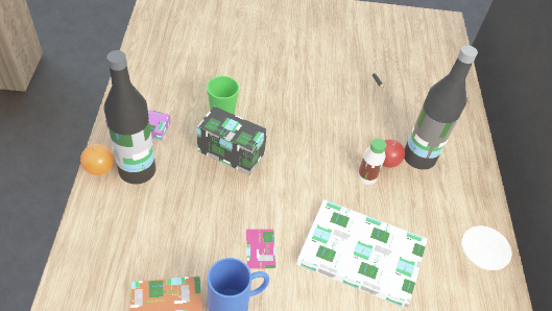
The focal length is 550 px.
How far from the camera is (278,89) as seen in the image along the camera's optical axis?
1331 mm

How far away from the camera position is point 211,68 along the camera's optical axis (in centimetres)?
135.6

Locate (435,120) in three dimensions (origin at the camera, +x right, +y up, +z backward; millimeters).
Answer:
(317, 69, -1097)

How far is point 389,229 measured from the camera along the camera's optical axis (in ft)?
3.54

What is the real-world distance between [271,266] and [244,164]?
0.23 m

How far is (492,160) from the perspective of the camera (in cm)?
124.8

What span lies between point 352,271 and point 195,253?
295 mm

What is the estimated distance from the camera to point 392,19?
1.55 metres

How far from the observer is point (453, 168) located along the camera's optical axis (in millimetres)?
1222

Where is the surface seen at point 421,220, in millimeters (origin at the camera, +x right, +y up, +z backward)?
(298, -134, -1124)

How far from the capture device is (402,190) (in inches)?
46.06

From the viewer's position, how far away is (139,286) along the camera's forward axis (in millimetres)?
965

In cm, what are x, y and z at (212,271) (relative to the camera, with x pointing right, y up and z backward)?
(-10.5, -19.1, -89.8)

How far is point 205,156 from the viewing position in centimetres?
118.2

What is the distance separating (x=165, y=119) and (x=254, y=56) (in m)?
0.32

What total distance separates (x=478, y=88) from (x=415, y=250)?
551 mm

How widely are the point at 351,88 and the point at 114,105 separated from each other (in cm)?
61.3
